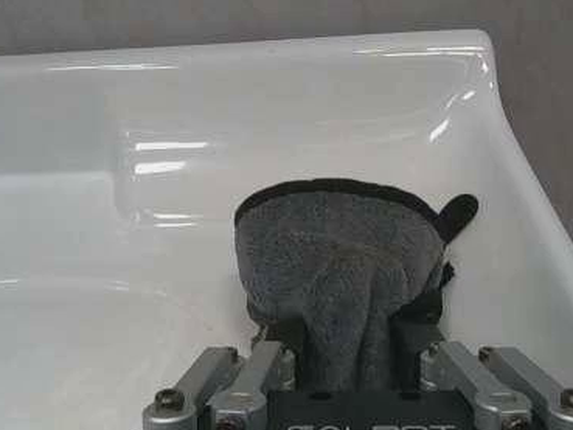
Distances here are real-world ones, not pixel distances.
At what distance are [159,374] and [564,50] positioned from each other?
0.307m

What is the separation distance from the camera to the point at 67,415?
0.267 m

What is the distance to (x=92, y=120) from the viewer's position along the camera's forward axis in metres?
0.363

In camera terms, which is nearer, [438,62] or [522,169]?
[522,169]

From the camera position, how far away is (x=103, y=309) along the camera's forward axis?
1.009ft

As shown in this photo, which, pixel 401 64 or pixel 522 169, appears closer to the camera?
pixel 522 169

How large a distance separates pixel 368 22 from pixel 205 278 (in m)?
0.182

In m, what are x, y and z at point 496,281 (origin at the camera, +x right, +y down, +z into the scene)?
(0.089, 0.028, 0.253)

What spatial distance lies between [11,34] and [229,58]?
0.134m

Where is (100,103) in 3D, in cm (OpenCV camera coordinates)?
(-10.9, -6.6, 35.8)

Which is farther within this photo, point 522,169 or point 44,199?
point 44,199

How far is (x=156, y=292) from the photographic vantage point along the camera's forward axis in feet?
1.009

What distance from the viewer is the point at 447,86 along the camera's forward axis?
335mm

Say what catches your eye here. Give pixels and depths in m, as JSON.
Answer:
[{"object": "towel", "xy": [336, 256], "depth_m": 0.200}]

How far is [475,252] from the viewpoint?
0.272 metres

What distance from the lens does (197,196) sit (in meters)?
0.344

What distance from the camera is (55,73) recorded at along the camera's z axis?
353mm

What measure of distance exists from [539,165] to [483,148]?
0.142 metres
